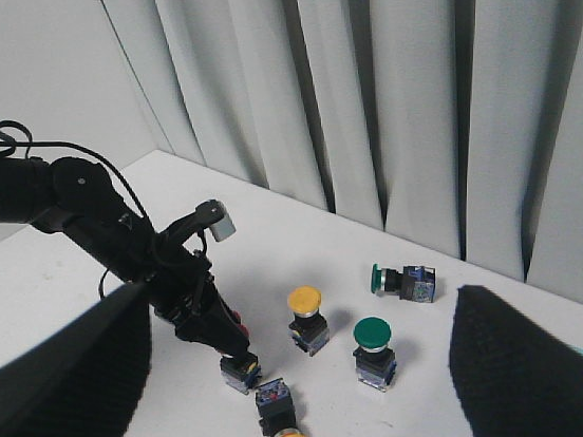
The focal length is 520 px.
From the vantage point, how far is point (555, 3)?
1.450 ft

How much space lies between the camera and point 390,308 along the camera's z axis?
646 mm

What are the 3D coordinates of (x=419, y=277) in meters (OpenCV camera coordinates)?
(0.155, 0.071, 0.631)

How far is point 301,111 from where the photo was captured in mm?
722

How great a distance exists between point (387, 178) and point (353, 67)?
0.568ft

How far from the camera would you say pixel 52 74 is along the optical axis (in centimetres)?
84.8

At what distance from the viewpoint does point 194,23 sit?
0.757 m

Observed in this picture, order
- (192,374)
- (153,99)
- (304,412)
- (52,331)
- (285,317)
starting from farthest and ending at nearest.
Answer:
(153,99)
(52,331)
(285,317)
(192,374)
(304,412)

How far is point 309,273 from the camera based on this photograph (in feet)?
2.350

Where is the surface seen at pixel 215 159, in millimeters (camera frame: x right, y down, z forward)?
(-136, -106, 937)

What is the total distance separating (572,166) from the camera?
49.5cm

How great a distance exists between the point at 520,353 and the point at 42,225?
42.8cm

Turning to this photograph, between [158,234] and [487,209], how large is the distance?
367mm

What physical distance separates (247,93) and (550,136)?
41.7 centimetres

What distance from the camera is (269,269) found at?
737 mm

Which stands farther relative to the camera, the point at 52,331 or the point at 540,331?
the point at 52,331

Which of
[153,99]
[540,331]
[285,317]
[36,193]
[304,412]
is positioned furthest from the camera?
[153,99]

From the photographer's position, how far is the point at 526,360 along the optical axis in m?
0.085

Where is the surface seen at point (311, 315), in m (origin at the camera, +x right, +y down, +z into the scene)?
(0.022, 0.107, 0.579)

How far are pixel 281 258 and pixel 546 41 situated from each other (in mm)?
435

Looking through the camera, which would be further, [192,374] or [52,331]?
[52,331]

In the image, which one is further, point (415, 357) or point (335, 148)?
point (335, 148)

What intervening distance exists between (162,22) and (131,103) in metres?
0.221
